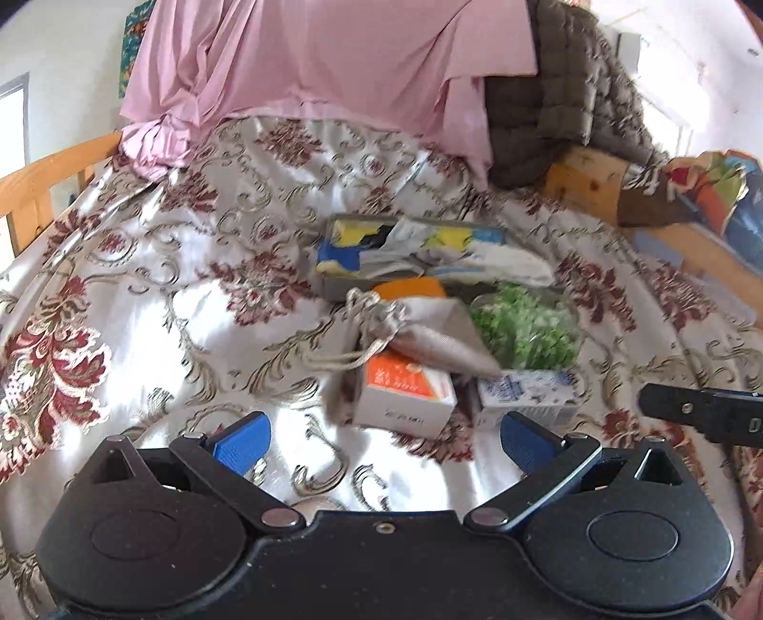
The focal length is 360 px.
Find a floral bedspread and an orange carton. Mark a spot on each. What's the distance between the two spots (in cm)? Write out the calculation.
Floral bedspread: at (168, 308), depth ≈ 29.6 cm
Orange carton: at (406, 397), depth ≈ 28.1 cm
Offset across the image ≈ 23.6 cm
Depth offset = 29.6 − 28.1 = 1.5 cm
Total distance = √(offset across the image² + depth offset²) = √(23.6² + 1.5²) = 23.6 cm
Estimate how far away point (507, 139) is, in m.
0.821
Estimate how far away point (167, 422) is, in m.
0.217
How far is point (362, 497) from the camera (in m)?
0.221
